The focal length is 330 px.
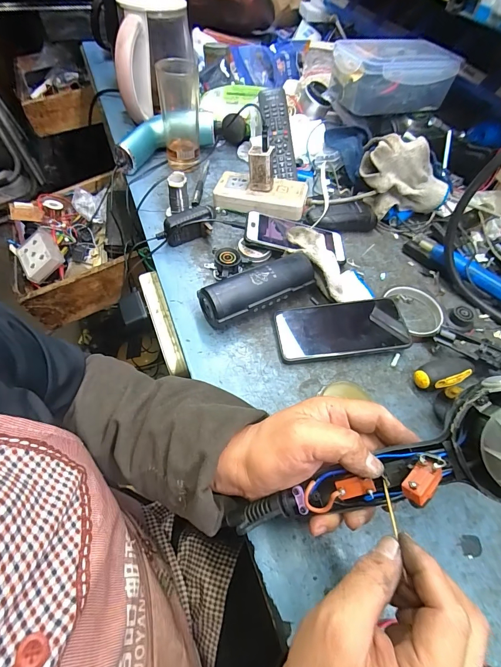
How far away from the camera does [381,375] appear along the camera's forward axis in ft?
1.343

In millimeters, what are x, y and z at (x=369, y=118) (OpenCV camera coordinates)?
(220, -398, 616)

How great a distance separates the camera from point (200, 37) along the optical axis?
0.853 metres

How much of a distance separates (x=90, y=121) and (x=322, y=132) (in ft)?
2.902

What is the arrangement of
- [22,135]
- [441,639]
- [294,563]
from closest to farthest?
[441,639]
[294,563]
[22,135]

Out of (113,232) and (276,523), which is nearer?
(276,523)

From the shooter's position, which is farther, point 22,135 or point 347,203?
point 22,135

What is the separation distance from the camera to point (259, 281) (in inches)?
16.24

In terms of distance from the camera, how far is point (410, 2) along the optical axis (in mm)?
692

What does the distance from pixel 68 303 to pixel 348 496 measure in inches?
23.77

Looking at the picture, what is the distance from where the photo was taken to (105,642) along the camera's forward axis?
0.217 meters

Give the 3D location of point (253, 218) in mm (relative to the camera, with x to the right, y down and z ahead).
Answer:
(4, -176, 507)

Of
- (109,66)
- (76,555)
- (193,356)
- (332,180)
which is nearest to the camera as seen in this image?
(76,555)

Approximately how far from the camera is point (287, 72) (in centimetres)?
78.1

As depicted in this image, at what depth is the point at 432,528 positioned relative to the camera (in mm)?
315

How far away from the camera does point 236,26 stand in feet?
2.915

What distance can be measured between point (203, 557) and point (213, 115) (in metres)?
0.748

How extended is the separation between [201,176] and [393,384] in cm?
48.4

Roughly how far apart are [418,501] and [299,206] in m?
0.448

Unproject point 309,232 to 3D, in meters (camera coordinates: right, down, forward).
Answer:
(0.083, -0.142, 0.466)

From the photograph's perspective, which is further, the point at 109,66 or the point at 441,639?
the point at 109,66

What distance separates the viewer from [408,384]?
405 mm

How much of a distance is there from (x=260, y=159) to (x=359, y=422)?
41.8cm
